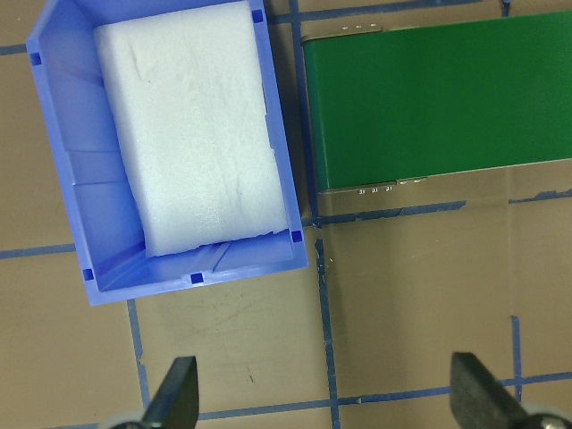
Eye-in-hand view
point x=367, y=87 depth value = 41.7 centimetres
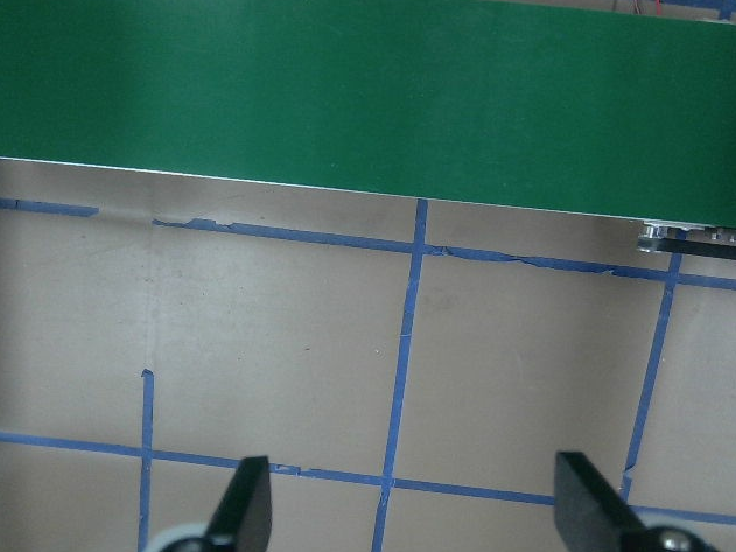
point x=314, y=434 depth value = 54.0 centimetres
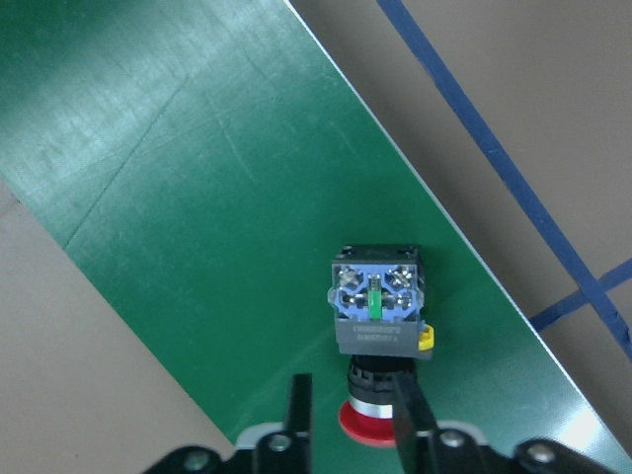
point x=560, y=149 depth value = 24.8 centimetres
